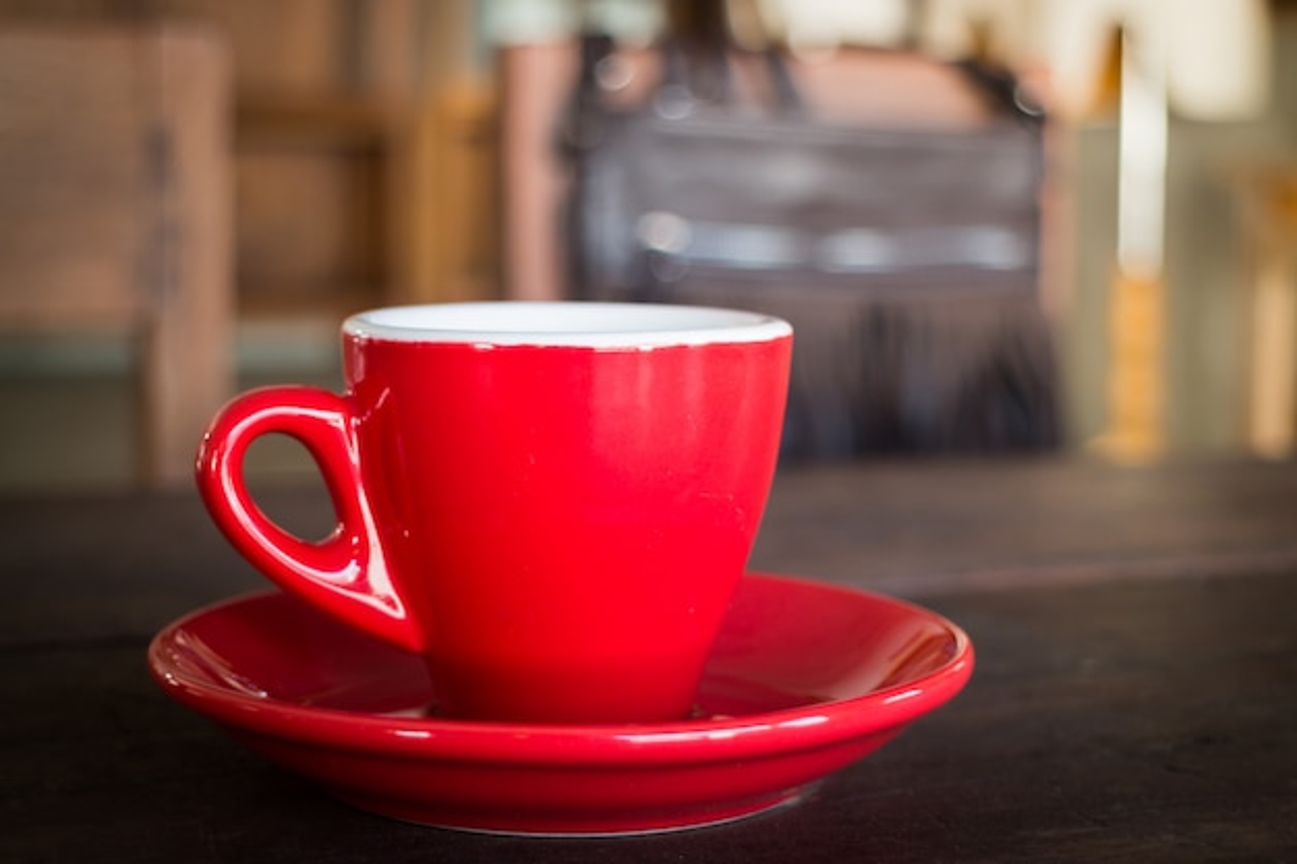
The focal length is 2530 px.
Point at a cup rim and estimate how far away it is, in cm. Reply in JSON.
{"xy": [566, 326], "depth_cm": 52.8}
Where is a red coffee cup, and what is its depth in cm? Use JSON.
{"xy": [529, 494], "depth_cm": 46.3}
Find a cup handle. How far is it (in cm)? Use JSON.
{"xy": [284, 554], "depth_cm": 47.5}
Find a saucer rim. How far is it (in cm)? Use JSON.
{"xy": [589, 740], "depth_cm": 41.8}
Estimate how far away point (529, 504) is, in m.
0.464
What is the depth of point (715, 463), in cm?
47.5
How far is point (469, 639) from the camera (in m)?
0.478
